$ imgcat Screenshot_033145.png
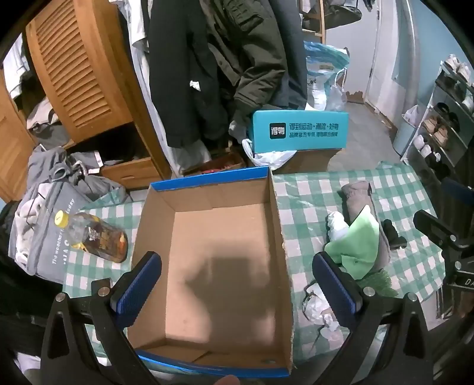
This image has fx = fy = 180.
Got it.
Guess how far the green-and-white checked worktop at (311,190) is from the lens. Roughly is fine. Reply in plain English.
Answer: Somewhere near 40 cm.
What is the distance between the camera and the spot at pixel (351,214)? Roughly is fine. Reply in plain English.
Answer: Roughly 33 cm.
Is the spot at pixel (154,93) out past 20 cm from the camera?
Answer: Yes
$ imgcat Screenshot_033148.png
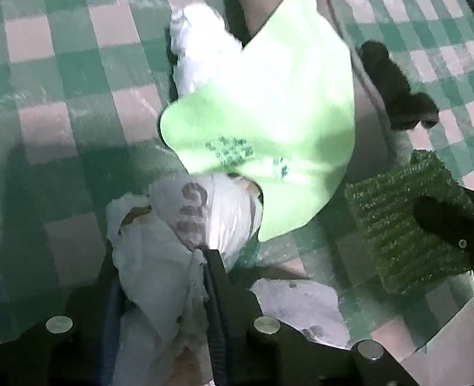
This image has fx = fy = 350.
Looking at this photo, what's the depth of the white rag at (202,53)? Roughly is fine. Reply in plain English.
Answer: 19 cm.
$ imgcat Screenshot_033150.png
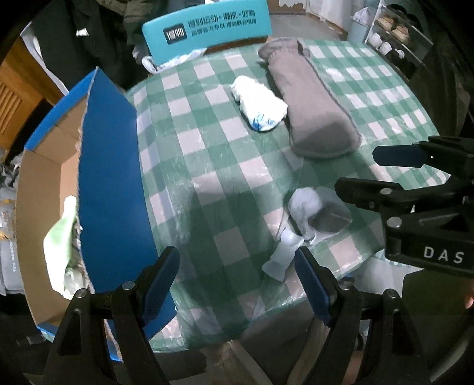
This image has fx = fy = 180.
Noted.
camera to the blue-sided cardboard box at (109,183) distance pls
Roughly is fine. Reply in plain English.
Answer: Roughly 14 cm from the viewpoint.
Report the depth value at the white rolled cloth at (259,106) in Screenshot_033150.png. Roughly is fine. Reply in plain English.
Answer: The white rolled cloth at (259,106) in Screenshot_033150.png sits about 20 cm away.
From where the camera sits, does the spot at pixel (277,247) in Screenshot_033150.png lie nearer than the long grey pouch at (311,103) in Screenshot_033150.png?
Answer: Yes
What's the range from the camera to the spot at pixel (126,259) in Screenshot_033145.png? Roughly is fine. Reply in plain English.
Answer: 36 cm or so.
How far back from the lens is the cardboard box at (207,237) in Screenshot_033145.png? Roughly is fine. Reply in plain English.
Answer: The depth is 36 cm.
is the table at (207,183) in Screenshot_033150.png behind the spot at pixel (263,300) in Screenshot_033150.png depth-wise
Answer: Yes
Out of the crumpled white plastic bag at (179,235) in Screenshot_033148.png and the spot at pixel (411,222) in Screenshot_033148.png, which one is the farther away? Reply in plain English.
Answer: The farther one is the spot at pixel (411,222) in Screenshot_033148.png.
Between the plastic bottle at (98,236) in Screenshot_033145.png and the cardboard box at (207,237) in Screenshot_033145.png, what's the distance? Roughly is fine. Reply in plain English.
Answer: It's about 23 cm.
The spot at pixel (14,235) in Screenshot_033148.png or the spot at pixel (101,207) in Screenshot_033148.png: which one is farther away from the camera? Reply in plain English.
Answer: The spot at pixel (101,207) in Screenshot_033148.png, it's more distant.
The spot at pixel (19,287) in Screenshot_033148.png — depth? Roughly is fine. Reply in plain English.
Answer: It's 15 cm away.
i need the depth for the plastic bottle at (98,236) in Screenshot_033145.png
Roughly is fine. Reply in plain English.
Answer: That's 27 cm.
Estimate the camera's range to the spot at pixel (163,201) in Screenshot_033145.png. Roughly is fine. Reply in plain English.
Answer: The spot at pixel (163,201) in Screenshot_033145.png sits about 36 cm away.
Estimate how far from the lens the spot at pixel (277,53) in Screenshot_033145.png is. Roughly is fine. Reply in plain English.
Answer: The spot at pixel (277,53) in Screenshot_033145.png sits about 35 cm away.
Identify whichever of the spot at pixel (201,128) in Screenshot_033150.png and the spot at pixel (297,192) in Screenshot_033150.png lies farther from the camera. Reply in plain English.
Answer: The spot at pixel (201,128) in Screenshot_033150.png is further away.
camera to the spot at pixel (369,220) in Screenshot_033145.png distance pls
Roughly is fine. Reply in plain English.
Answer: I'd say 31 cm.
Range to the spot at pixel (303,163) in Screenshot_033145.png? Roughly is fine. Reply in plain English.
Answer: About 63 cm.
